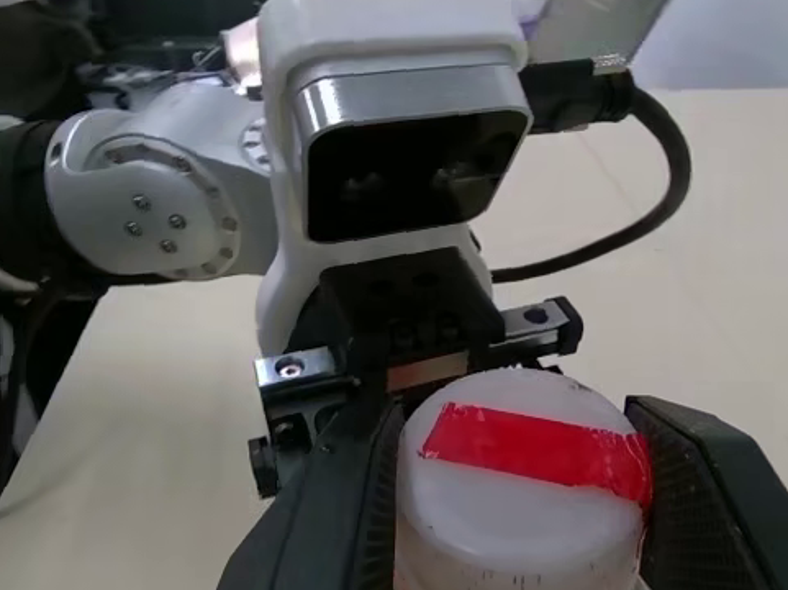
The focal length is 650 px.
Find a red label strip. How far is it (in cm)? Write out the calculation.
Location: (500, 441)
Opposite edges: (437, 424), (649, 473)
Span in pixels = √((649 - 437)² + (473 - 424)²) = 218 px
True span ≈ 2.9 cm
Depth = focal length · true span / span in pixels = 650 · 2.9 / 218 = 8.6 cm
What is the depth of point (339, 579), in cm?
6.1
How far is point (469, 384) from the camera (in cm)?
9.7
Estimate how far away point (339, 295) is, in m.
0.15
